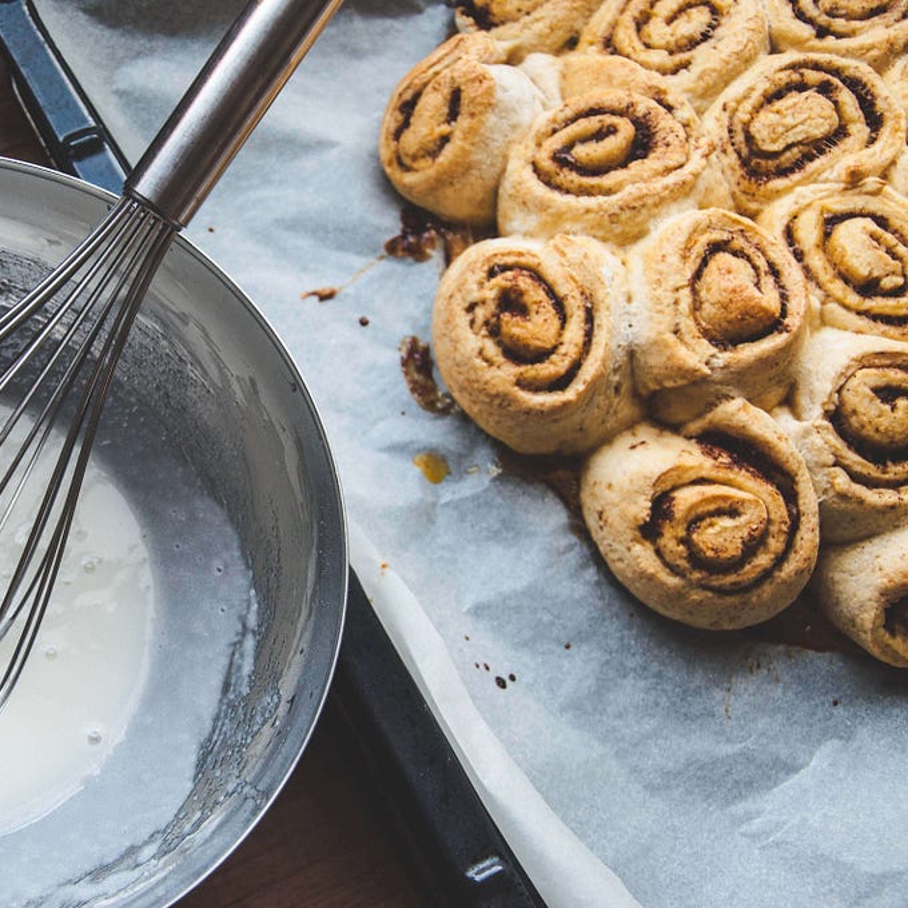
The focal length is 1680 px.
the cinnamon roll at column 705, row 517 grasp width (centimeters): 5.9
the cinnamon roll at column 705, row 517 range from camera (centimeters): 39.9
